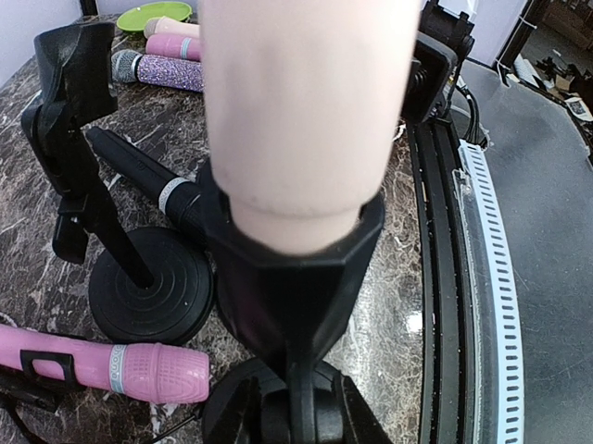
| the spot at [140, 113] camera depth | 360 mm |
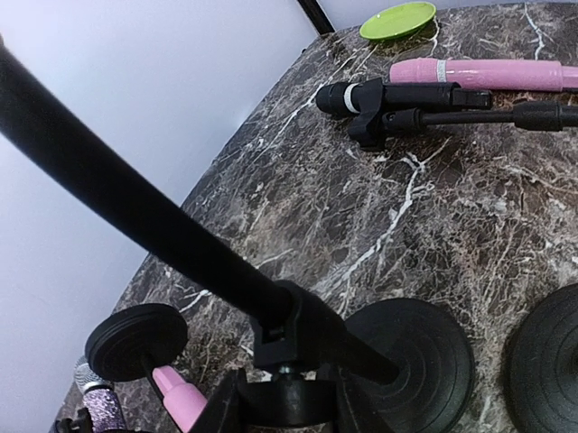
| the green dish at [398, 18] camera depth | 469 mm |
